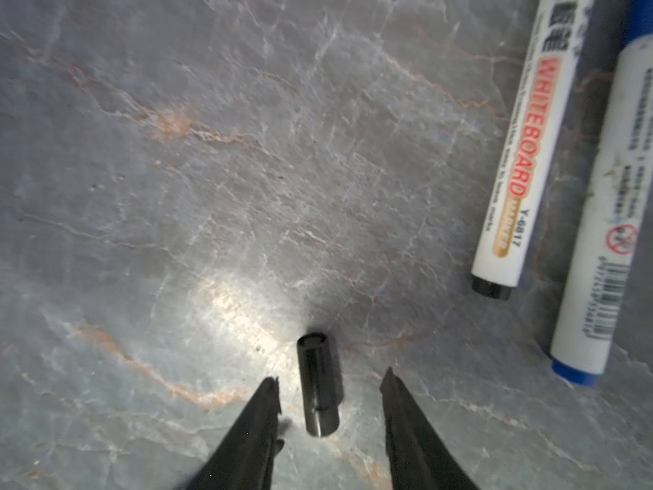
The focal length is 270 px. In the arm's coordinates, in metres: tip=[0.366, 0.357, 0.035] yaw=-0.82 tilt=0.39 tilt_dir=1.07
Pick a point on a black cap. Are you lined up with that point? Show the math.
Black cap: at (318, 386)
Going straight down, the gripper lands at: (332, 369)
Error right in the image ≈ -0.005 m
Error up in the image ≈ -0.006 m
Image right, in the arm's axes = (cos(yaw), sin(yaw)) = (cos(-0.82), sin(-0.82)) = (0.682, -0.731)
Image up, in the arm's axes = (-sin(yaw), cos(yaw)) = (0.731, 0.682)
Move = error right × image right + error up × image up = -0.005 × (0.682, -0.731) + (-0.006) × (0.731, 0.682) = (-0.008, 0.000) m
Target = tip + move = (0.366, 0.357) + (-0.008, 0.000) = (0.358, 0.357) m
Length of the move = √((-0.008)² + 0.000²) = 0.008 m
Lined up (within 0.02 m)? 0.008 < 0.02, so yes
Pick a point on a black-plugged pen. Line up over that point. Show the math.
Black-plugged pen: at (520, 161)
Going straight down, the gripper lands at: (332, 369)
Error right in the image ≈ 0.061 m
Error up in the image ≈ 0.073 m
Image right, in the arm's axes = (cos(yaw), sin(yaw)) = (cos(-0.82), sin(-0.82)) = (0.682, -0.731)
Image up, in the arm's axes = (-sin(yaw), cos(yaw)) = (0.731, 0.682)
Move = error right × image right + error up × image up = 0.061 × (0.682, -0.731) + 0.073 × (0.731, 0.682) = (0.095, 0.005) m
Target = tip + move = (0.366, 0.357) + (0.095, 0.005) = (0.461, 0.362) m
Length of the move = √(0.095² + 0.005²) = 0.095 m
Lined up to begin with (within 0.02 m)? 0.095 ≥ 0.02, so no
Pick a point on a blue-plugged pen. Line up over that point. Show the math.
Blue-plugged pen: at (613, 212)
Going straight down, the gripper lands at: (332, 369)
Error right in the image ≈ 0.089 m
Error up in the image ≈ 0.058 m
Image right, in the arm's axes = (cos(yaw), sin(yaw)) = (cos(-0.82), sin(-0.82)) = (0.682, -0.731)
Image up, in the arm's axes = (-sin(yaw), cos(yaw)) = (0.731, 0.682)
Move = error right × image right + error up × image up = 0.089 × (0.682, -0.731) + 0.058 × (0.731, 0.682) = (0.103, -0.026) m
Target = tip + move = (0.366, 0.357) + (0.103, -0.026) = (0.469, 0.331) m
Length of the move = √(0.103² + (-0.026)²) = 0.106 m
Lined up to begin with (within 0.02 m)? 0.106 ≥ 0.02, so no
